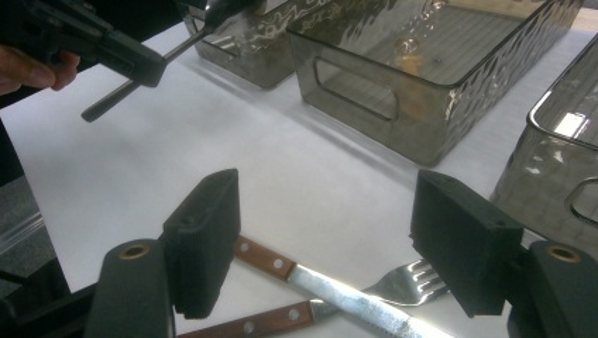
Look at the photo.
Checking: how far is the point at (363, 254) from my camera right now in cm?
Estimated at 20.1 cm.
Estimate how far the wooden-handled knife seen at (339, 296) lies from the point at (406, 200) in the physical scene. In cm, please.
Approximately 8.5 cm.
the depth at the wooden-handled knife seen at (339, 296) in cm?
Close to 18.4 cm.
